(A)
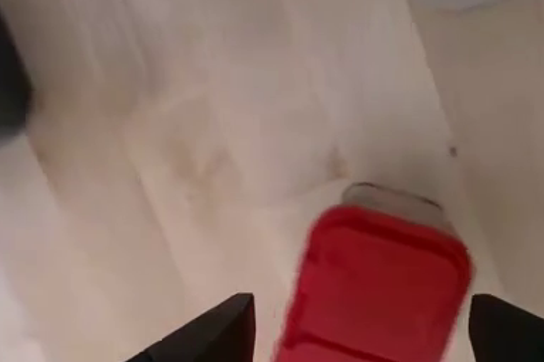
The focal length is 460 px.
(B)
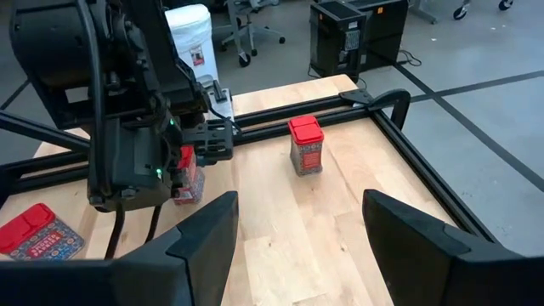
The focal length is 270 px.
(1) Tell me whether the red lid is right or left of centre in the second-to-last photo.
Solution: right
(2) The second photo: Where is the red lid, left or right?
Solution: left
